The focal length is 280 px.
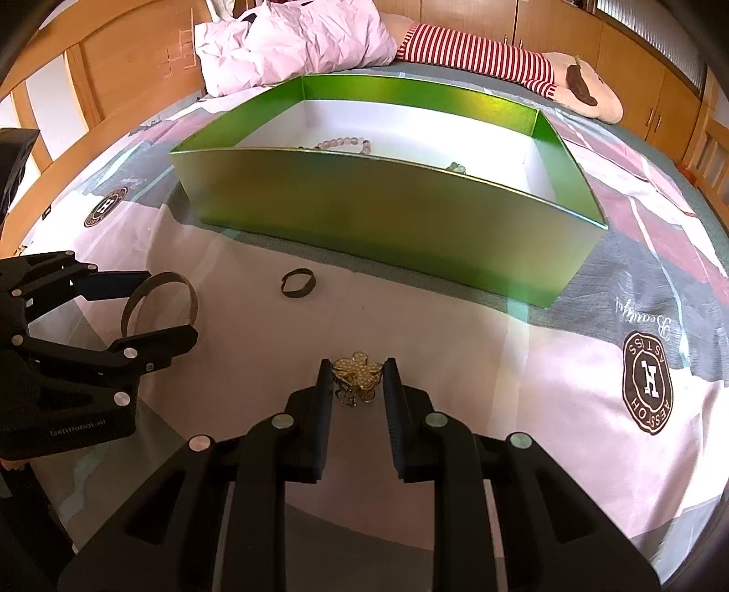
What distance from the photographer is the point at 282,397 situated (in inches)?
5.06

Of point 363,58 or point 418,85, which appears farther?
point 363,58

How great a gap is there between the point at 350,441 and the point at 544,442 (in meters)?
0.101

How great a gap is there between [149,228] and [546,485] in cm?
32.4

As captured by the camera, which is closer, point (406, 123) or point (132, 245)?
point (132, 245)

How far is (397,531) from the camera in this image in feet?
0.297

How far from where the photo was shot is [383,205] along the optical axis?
0.449 ft

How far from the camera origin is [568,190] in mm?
137

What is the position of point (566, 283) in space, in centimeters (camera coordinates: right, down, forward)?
(11.8, -0.8, 12.8)

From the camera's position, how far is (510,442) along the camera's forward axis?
6.3cm

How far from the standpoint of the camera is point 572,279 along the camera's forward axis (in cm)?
16.3

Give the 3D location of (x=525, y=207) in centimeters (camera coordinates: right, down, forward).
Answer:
(7.5, -4.1, 10.6)

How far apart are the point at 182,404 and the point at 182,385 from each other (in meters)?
0.011

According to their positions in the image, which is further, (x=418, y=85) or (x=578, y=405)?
(x=418, y=85)

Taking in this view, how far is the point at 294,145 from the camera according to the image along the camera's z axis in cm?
27.6

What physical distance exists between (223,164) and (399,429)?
170 millimetres

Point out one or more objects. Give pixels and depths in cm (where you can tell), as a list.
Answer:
- gold flower brooch (358, 371): 12.2 cm
- bangle (159, 305)

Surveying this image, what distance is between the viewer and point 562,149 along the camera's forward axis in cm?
14.7
